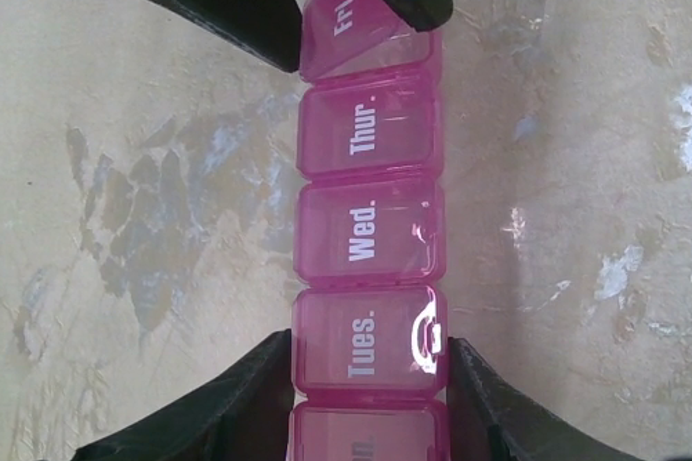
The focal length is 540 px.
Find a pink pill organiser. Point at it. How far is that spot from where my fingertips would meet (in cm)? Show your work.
Where the fingertips would meet: at (371, 348), depth ≈ 14.8 cm
Pink pill organiser: at (366, 344), depth ≈ 13.2 cm
Forward = object depth - fingertip depth = 13.2 - 14.8 = -1.6 cm
Right of the fingertips ≈ 0.0 cm
Down from the fingertips ≈ -0.4 cm
Distance = √(forward² + right² + down²) = √((-1.6)² + 0.0² + (-0.4)²) = 1.6 cm
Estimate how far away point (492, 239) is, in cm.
19.1
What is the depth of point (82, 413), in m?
0.255
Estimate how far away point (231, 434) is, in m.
0.086
